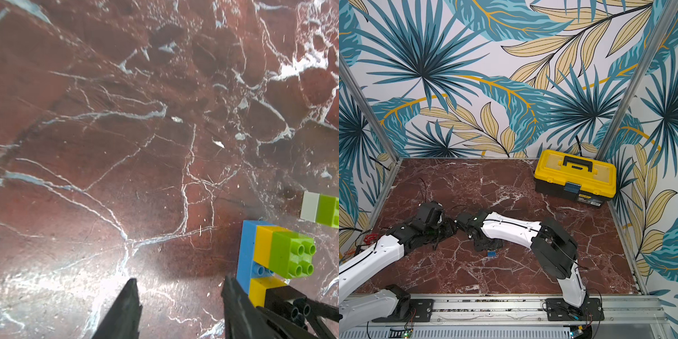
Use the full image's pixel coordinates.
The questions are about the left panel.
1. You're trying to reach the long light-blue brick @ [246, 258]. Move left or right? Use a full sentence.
The long light-blue brick @ [246, 258] lies to the gripper's right.
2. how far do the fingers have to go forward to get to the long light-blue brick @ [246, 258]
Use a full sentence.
The long light-blue brick @ [246, 258] lies ahead of the gripper tips, along the gripper axis, by 10.1 cm.
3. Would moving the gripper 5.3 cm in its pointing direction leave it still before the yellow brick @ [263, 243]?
Yes.
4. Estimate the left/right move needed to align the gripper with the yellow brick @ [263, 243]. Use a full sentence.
Measured sideways from the fingers, the position of the yellow brick @ [263, 243] is 8.0 cm right.
